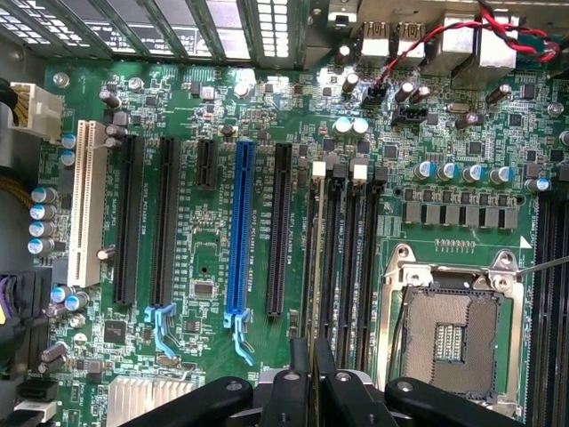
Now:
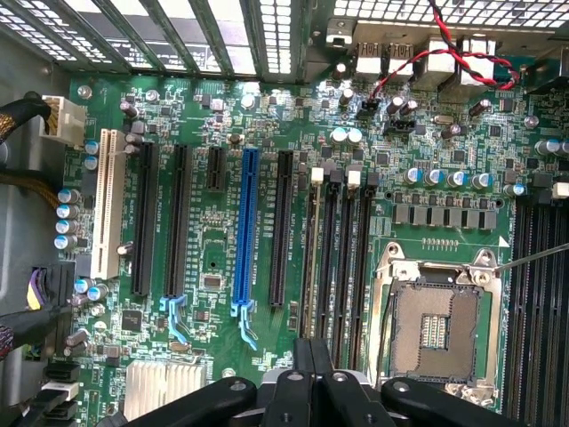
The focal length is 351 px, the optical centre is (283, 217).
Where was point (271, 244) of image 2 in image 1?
[268, 246]
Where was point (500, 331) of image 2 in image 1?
[522, 341]
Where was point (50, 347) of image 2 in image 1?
[22, 363]
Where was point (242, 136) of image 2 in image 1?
[235, 128]
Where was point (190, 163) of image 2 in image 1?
[178, 157]
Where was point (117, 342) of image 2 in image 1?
[99, 355]
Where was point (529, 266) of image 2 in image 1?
[554, 269]
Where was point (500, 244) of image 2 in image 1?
[522, 245]
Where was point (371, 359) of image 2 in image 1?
[379, 373]
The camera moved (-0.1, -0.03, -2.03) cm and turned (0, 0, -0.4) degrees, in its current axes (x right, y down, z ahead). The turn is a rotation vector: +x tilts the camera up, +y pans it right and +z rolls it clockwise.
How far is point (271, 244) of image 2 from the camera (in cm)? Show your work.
Same point in image 1: (268, 246)
Lens distortion: small
Without the rotation = (268, 246) rotated by (0, 0, 0.4) degrees = (268, 246)
Shift in x = 268 - 271 = -3 px, too small to triangulate
Depth ≈ 21.3 cm
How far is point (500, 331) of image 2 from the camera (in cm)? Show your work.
Same point in image 1: (522, 341)
Lens distortion: small
Without the rotation = (522, 341) rotated by (0, 0, 0.4) degrees = (521, 343)
Shift in x = 521 - 500 = 21 px
Pixels from centre = 521 - 283 = 238 px
Depth = (focal length × move right - pixels from centre × move ahead) / shift = (351 × (-0.1) - 238 × (-2.03)) / 21 = (-35.1 - (-483.14)) / 21 = 448.04 / 21 = 21.3 cm
